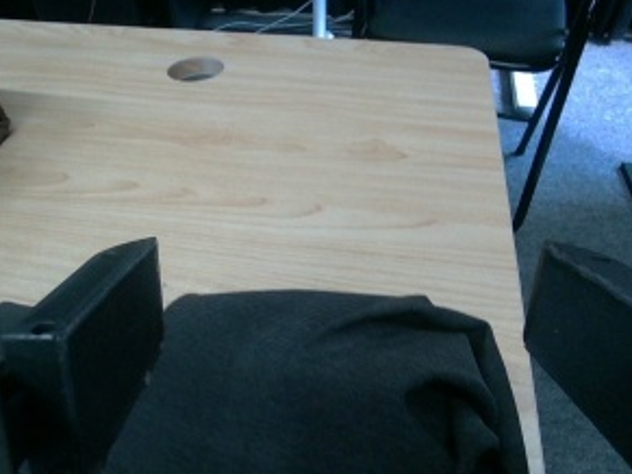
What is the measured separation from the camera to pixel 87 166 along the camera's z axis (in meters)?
0.31

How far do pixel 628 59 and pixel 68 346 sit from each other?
7.454ft

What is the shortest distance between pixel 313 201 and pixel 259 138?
0.08 m

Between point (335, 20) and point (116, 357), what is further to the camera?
point (335, 20)

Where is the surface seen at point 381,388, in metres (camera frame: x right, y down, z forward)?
(0.019, 0.046, 0.142)

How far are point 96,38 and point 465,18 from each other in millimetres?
747

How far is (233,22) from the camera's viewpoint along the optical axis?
2.08 m

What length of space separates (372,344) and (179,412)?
0.217 feet

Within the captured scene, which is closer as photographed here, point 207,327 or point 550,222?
point 207,327

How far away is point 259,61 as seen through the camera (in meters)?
0.42

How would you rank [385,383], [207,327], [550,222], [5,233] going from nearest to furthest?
[385,383] < [207,327] < [5,233] < [550,222]

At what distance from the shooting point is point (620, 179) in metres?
1.32

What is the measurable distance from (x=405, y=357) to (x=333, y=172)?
170mm

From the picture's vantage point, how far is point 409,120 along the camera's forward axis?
34.7 cm

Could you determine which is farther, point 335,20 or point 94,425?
point 335,20

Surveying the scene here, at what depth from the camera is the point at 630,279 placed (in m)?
0.08

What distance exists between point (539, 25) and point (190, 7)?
1349 mm

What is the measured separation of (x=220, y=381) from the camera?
15.6 cm

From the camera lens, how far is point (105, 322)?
7.0 cm

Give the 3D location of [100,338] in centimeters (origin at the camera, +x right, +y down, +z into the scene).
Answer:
(-3.2, 1.5, 6.8)

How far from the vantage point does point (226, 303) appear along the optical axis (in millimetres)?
181

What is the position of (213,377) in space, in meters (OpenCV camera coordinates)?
(-0.035, 0.047, 0.158)

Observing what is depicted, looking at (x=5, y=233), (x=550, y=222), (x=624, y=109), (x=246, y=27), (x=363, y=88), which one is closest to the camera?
(x=5, y=233)
